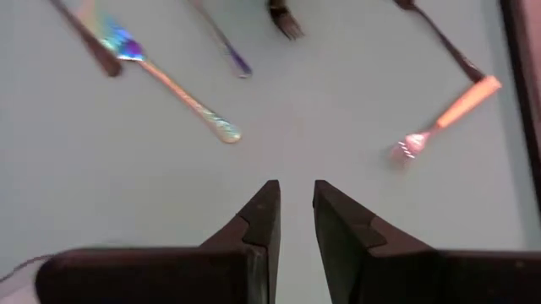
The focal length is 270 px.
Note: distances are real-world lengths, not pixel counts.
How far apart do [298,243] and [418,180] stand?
16.9 centimetres

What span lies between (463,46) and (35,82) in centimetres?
52.4

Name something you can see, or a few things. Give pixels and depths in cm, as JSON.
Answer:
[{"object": "orange fork", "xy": [447, 114], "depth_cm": 34.9}]

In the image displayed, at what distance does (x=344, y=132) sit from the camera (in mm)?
330

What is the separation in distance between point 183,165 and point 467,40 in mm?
413

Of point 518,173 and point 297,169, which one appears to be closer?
point 297,169

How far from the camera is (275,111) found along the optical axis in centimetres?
31.9

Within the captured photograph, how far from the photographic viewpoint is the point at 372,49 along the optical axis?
1.154 ft

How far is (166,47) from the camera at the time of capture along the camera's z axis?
0.31 metres

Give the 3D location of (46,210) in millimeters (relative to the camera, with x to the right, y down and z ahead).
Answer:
(-218, 59, 265)

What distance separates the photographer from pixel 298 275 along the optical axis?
297 mm

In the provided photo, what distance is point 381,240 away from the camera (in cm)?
6.2

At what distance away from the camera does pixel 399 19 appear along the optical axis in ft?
1.20

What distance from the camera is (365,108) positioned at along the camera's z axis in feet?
1.11

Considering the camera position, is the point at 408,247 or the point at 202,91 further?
the point at 202,91

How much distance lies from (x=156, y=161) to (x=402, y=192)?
0.942 ft

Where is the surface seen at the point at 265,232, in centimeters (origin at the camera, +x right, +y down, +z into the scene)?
(-0.1, 2.0, 6.6)

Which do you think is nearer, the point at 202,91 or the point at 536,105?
the point at 202,91
